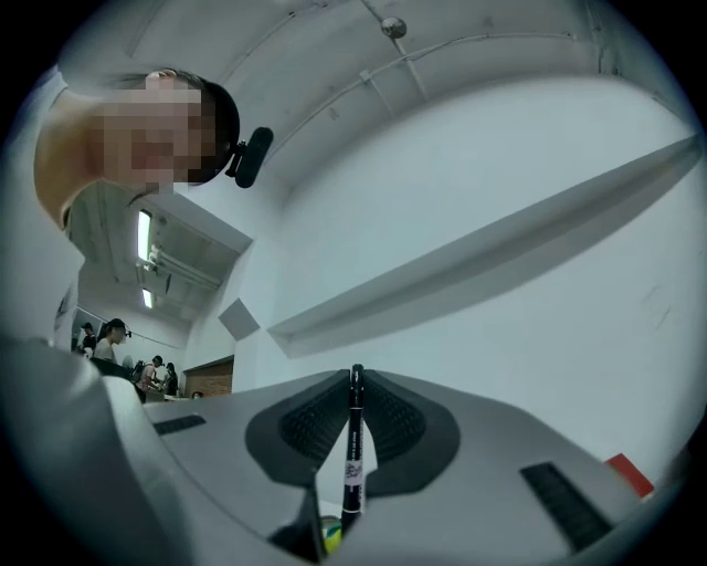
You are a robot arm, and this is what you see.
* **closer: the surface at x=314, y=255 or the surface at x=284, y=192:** surface at x=314, y=255
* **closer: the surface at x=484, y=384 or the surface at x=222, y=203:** surface at x=484, y=384
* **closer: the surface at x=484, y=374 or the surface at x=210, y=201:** surface at x=484, y=374
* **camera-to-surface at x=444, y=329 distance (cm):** 50.6
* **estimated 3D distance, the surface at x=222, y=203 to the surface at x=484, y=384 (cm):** 173.1
